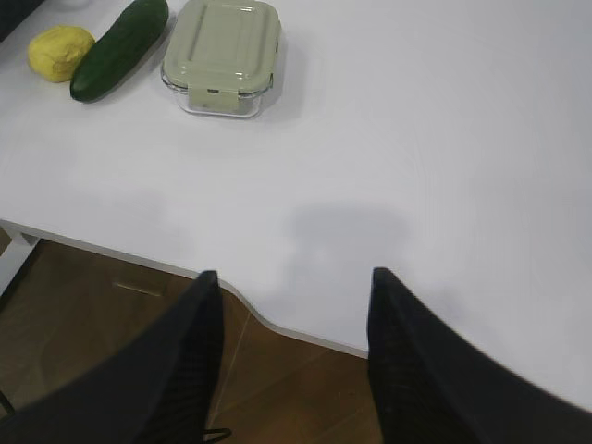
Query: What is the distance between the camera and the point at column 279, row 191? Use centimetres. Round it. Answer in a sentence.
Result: The estimated depth of the point at column 279, row 191 from the camera is 42 cm.
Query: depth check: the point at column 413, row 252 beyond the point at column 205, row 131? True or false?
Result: false
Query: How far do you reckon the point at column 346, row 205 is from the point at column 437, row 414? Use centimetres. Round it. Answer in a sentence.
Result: Measured in 3D, the distance from the point at column 346, row 205 to the point at column 437, row 414 is 35 cm.
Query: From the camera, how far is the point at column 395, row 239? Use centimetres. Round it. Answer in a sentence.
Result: The point at column 395, row 239 is at a depth of 40 cm.
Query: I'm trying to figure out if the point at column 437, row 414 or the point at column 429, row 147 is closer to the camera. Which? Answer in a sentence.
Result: Between the point at column 429, row 147 and the point at column 437, row 414, the nearer to the camera turns out to be the point at column 437, row 414.
